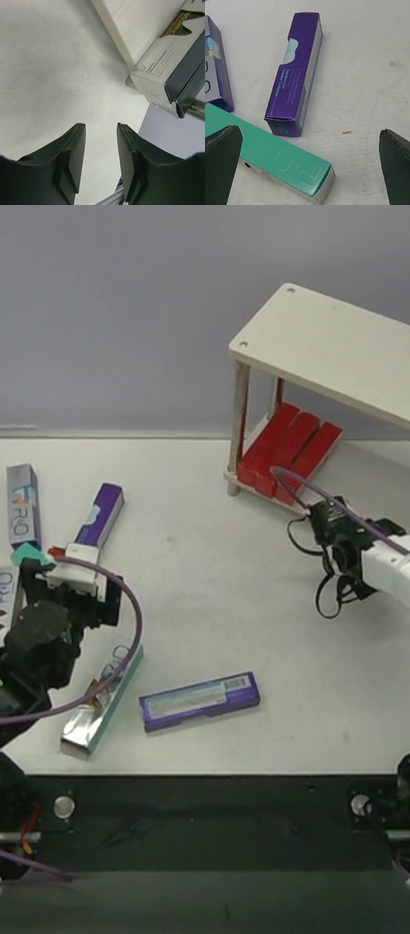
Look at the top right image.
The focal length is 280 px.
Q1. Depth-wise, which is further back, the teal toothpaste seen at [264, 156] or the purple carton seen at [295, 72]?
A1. the purple carton

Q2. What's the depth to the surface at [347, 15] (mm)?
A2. approximately 473 mm

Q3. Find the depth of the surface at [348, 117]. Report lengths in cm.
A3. approximately 36.5 cm

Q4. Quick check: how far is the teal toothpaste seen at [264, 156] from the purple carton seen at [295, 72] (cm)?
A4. approximately 11.8 cm

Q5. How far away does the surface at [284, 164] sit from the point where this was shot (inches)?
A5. approximately 11.5 in

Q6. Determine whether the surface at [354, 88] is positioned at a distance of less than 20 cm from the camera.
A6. no

